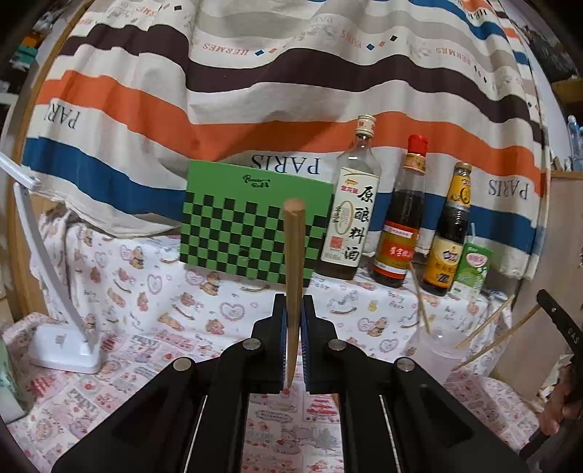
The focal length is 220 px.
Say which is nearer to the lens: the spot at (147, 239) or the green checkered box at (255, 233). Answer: The green checkered box at (255, 233).
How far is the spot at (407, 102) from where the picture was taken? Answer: ~297 millimetres.
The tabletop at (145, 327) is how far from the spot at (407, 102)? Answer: ~590 millimetres.
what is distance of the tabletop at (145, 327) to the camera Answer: ~294 millimetres.
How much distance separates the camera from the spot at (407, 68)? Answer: ~271 millimetres.
